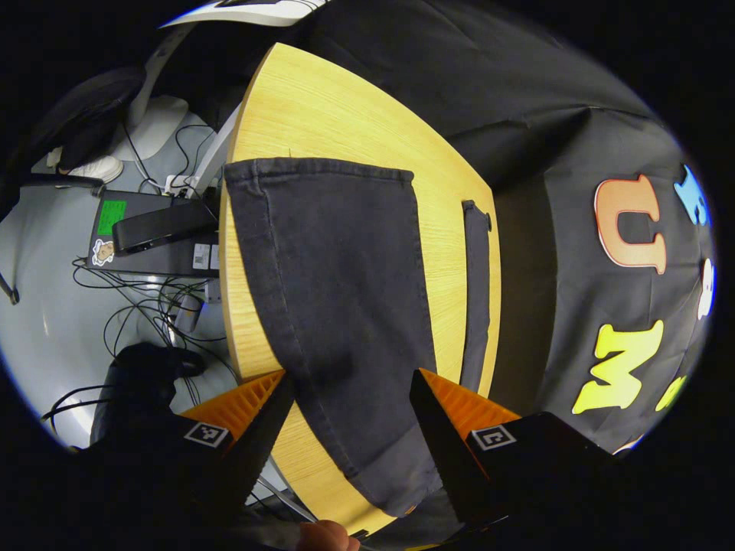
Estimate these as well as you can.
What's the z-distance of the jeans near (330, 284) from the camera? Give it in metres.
0.153 metres
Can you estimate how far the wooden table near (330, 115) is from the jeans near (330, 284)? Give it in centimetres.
15.9 centimetres
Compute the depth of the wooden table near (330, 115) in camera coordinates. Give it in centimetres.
16.2 centimetres
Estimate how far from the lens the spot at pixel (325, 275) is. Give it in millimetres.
151 millimetres
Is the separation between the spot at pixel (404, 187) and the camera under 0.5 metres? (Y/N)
Y
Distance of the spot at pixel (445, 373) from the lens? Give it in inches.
12.9 inches
